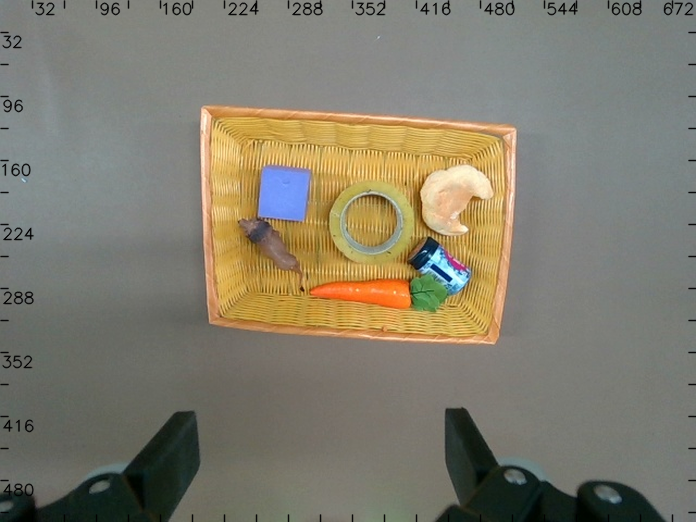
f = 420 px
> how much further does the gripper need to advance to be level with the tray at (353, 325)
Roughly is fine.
40cm.
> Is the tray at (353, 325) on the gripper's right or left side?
Right.
